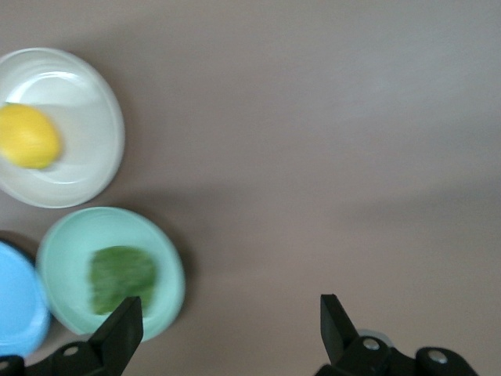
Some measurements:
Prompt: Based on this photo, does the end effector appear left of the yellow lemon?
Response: no

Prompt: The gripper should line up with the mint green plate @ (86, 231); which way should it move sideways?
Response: left

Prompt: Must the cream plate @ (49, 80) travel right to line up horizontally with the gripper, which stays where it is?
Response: yes

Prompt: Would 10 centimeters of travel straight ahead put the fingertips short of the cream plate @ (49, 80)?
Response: yes

